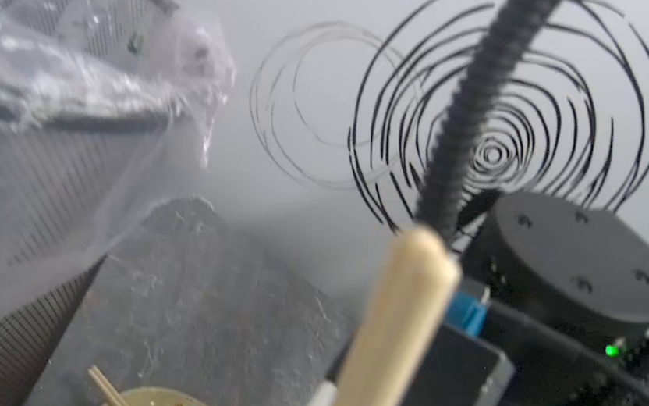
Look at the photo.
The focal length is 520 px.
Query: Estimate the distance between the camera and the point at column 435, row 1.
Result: 63.1 cm.
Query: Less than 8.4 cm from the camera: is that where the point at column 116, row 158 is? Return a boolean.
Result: False
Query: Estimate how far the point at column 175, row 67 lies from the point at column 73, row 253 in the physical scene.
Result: 10.6 cm.
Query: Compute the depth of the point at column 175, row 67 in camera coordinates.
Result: 26.3 cm.
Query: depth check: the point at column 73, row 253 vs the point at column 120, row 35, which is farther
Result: The point at column 120, row 35.
